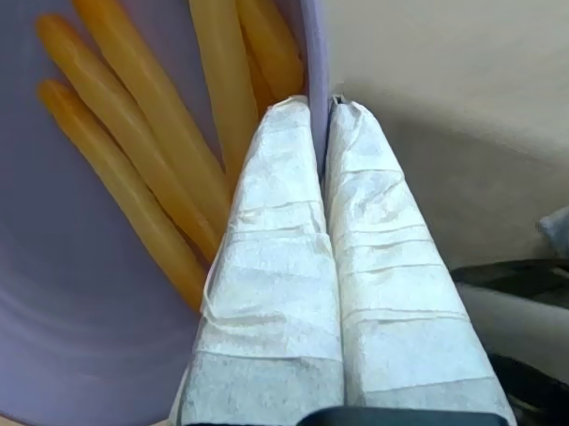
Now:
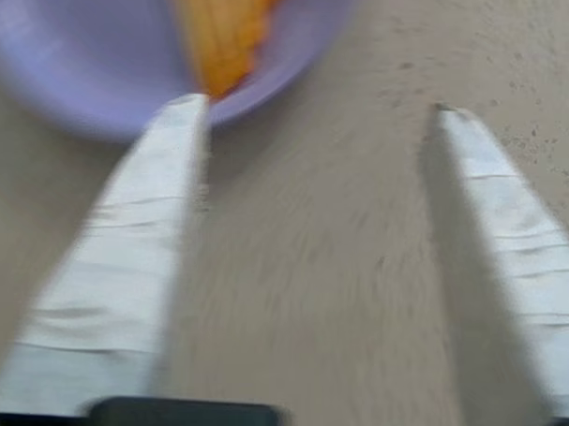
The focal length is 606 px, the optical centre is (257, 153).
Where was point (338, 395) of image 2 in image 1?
[509, 0]
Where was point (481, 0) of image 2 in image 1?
out of view
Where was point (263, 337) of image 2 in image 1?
out of view
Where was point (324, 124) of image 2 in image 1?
out of view
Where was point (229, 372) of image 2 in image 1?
out of view
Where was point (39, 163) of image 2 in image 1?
out of view
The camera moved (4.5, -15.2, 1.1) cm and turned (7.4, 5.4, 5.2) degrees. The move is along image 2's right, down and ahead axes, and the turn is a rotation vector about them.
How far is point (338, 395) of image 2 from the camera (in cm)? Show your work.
Same point in image 1: (509, 0)
Lens distortion: small
With the camera's turn undone = (509, 0) rotated by (-7.4, -5.4, -5.2) degrees = (429, 66)
Disparity in y = 66 - 395 = -329 px
Pixels from centre = 66 - 153 = -87 px
Depth = (focal length * move down - pixels from centre * move ahead) / disparity = (606 * (-15.2) - (-87) * 1.1) / (-329) = (-9211.2 - (-95.7)) / (-329) = -9115.5 / (-329) = 27.7 cm
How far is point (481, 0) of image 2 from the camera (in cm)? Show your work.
Same point in image 1: out of view, so can't triangulate
Depth ≈ 26.9 cm
